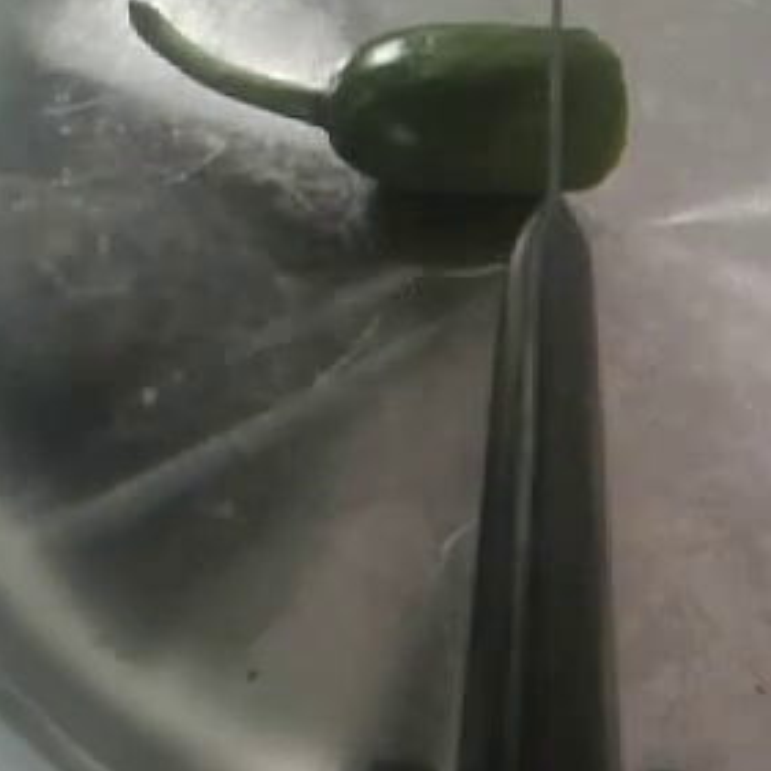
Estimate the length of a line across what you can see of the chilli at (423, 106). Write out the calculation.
Physical size ≈ 7.0 cm
Edge pixels: (223, 95), (626, 119)
Apparent size = √((626 - 223)² + (119 - 95)²) = 404 px
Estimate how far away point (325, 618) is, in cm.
20.0
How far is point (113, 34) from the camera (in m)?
0.232
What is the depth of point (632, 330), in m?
0.230
